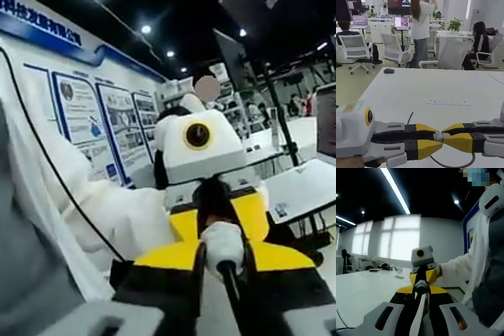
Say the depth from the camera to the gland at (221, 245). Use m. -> 0.12 m
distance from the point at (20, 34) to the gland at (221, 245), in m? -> 2.26 m
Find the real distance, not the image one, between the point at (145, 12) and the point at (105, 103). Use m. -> 1.48 m
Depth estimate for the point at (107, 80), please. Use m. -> 2.93 m
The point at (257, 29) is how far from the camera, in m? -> 0.75 m
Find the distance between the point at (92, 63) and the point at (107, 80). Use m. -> 0.33 m
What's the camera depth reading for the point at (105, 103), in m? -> 2.75 m
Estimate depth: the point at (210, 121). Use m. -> 0.25 m
